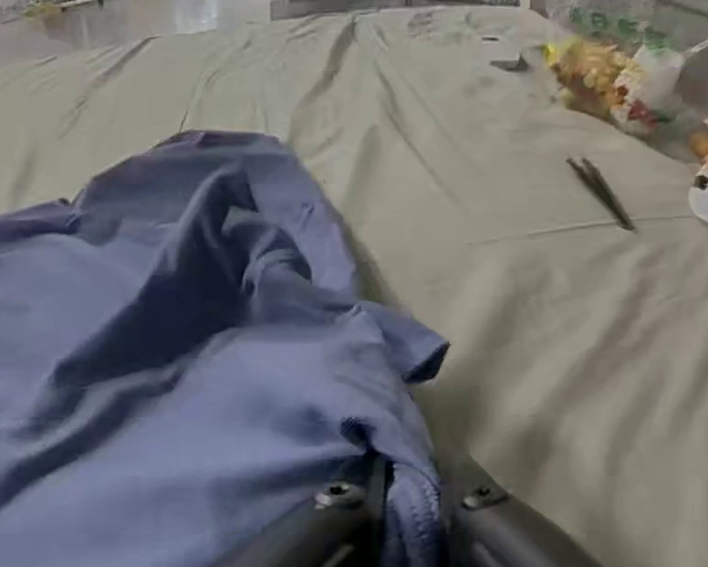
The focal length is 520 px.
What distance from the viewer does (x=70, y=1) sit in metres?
4.48

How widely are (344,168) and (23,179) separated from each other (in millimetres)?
334

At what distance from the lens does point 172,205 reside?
0.36m

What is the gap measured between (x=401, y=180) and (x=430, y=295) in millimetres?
139

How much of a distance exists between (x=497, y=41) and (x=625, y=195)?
1.430ft

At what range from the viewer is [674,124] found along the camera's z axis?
0.43 metres

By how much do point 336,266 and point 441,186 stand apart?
0.532 feet

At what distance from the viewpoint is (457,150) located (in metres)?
0.45

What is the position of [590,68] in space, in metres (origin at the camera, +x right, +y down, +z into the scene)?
(0.246, -0.224, 0.473)

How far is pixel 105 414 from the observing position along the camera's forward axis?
22.0cm

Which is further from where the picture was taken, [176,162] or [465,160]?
[465,160]

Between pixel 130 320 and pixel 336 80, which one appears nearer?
pixel 130 320

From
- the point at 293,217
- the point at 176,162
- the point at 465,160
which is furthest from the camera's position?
the point at 465,160

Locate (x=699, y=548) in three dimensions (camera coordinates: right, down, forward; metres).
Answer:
(0.148, 0.122, 0.176)

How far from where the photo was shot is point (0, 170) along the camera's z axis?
1.574ft

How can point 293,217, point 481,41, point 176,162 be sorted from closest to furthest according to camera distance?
point 293,217 → point 176,162 → point 481,41

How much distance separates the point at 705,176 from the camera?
14.19 inches

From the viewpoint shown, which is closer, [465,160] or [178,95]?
[465,160]

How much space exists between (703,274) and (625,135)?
226mm

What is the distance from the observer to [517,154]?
443 millimetres

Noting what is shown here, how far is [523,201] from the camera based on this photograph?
387 millimetres

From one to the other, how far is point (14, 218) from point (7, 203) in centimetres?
11.9

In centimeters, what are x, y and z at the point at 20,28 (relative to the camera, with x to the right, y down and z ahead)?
(-332.8, -236.2, 399.6)
